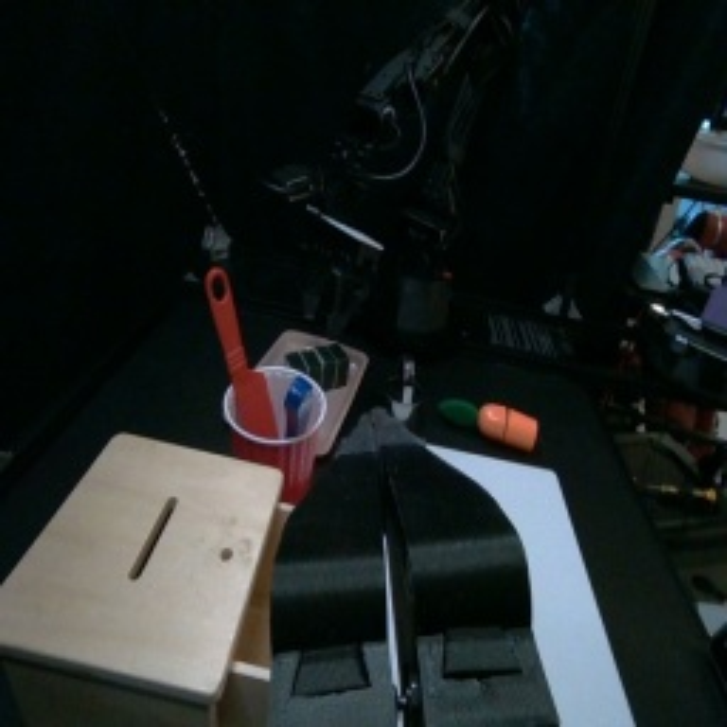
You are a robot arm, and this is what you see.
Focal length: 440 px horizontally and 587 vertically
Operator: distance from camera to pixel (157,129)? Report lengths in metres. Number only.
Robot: 0.70
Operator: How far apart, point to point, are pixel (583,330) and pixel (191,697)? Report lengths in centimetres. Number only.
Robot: 79
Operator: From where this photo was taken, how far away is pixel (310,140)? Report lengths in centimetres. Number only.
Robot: 82
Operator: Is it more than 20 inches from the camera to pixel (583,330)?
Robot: Yes.
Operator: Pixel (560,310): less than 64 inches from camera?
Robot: Yes.
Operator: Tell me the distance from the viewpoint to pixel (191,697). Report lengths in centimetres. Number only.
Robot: 22
